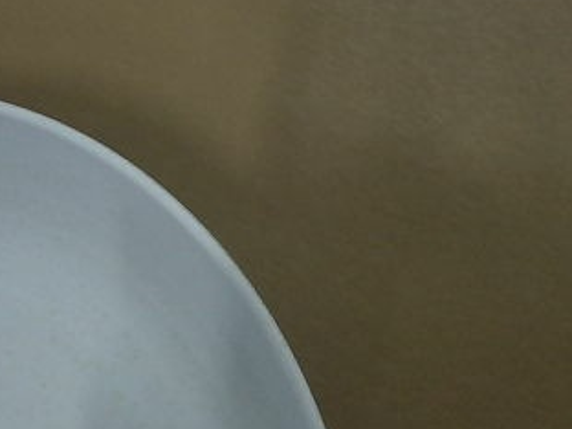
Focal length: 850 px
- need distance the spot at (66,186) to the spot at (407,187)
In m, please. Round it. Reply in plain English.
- The distance separating the spot at (66,186) and the spot at (407,187) is roughly 0.08 meters.
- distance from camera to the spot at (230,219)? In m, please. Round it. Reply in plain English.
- In this image, the depth of the spot at (230,219) is roughly 0.22 meters.
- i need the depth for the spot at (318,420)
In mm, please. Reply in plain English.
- From where the picture was taken, the spot at (318,420) is about 166 millimeters away.
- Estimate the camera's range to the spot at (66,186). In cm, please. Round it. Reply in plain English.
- Seen from the camera, the spot at (66,186) lies at a depth of 19 centimeters.
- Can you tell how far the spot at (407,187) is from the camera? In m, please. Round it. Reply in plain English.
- The camera sees the spot at (407,187) at a depth of 0.22 meters.
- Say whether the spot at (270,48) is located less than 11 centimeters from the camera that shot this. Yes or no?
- No.
